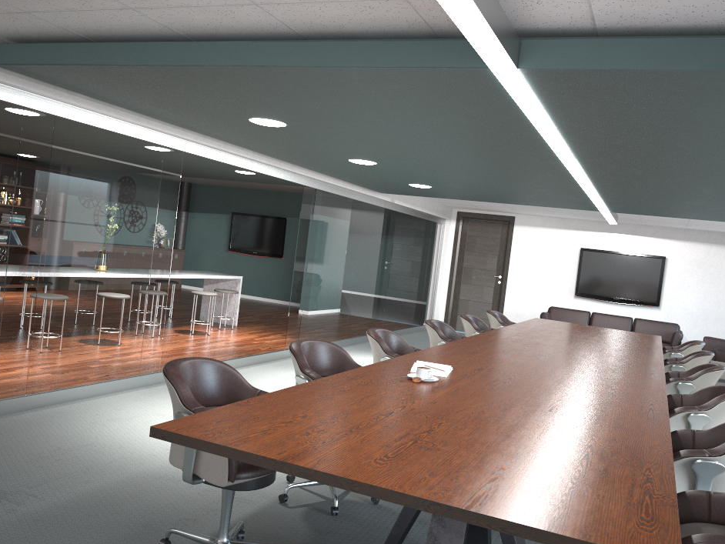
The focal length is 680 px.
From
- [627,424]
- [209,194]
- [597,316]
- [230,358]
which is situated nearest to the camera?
[627,424]

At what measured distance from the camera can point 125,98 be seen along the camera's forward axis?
4300 millimetres

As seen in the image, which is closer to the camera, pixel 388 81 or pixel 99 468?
pixel 388 81

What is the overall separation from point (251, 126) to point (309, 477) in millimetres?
3485

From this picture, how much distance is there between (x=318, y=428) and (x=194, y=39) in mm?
2154

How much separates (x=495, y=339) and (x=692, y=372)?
4.70 feet

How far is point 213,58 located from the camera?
3.18 metres

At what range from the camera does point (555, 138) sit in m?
3.81

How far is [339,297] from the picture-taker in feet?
27.9

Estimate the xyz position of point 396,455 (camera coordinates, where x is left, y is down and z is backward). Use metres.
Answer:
(-0.10, 0.52, -1.93)

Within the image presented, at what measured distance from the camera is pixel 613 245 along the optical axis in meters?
11.1

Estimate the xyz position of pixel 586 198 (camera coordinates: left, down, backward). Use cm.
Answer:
(-223, -73, -677)

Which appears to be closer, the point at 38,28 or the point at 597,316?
the point at 38,28

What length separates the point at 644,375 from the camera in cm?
415

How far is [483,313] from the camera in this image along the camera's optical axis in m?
12.0

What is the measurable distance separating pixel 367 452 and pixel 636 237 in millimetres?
10146

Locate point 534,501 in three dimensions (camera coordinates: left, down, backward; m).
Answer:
(-0.42, 0.56, -1.67)

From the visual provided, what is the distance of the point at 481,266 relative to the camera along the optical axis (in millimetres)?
12044

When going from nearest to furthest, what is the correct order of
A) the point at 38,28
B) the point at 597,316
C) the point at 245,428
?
the point at 245,428
the point at 38,28
the point at 597,316

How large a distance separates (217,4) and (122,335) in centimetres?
304

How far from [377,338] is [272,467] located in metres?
2.54

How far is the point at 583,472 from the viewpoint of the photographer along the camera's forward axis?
1.97m

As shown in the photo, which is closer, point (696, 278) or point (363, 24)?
point (363, 24)
